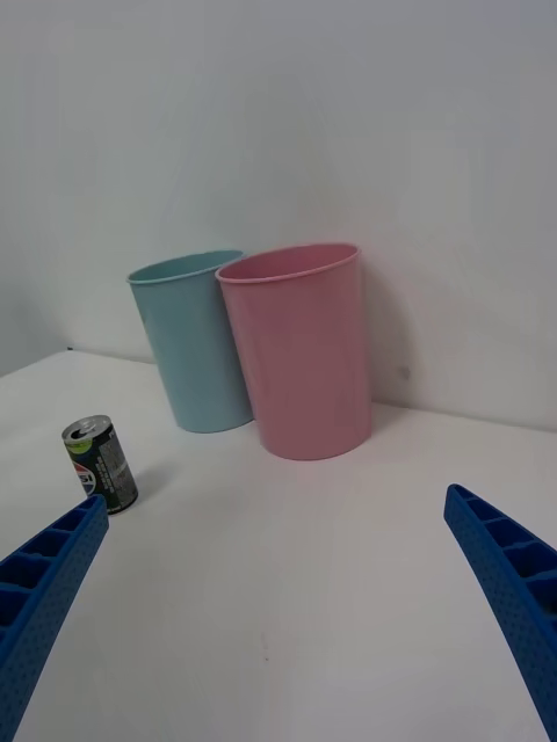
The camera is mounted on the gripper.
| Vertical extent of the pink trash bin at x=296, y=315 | 22.0 centimeters. |
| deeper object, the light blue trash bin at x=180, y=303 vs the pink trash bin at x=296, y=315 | The light blue trash bin. |
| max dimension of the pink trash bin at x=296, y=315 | 26.3 centimeters. |
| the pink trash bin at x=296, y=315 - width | 14.3 centimeters. |
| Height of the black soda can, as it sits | 10.2 centimeters. |
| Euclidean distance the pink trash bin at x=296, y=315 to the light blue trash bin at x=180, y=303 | 16.8 centimeters. |
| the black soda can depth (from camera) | 47.0 centimeters. |
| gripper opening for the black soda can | 4.9 centimeters. |
